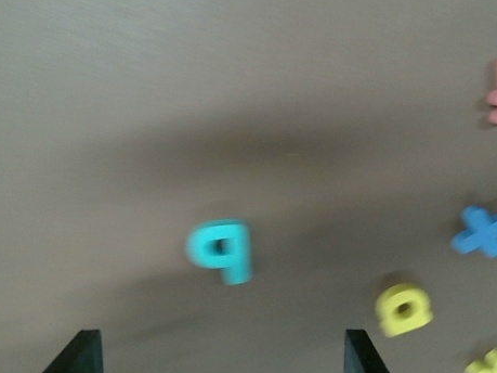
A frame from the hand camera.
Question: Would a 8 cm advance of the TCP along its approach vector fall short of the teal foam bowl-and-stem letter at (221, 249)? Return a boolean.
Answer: False

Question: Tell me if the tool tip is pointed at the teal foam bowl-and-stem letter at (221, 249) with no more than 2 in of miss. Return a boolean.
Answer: True

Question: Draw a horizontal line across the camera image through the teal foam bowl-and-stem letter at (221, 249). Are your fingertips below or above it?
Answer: Below

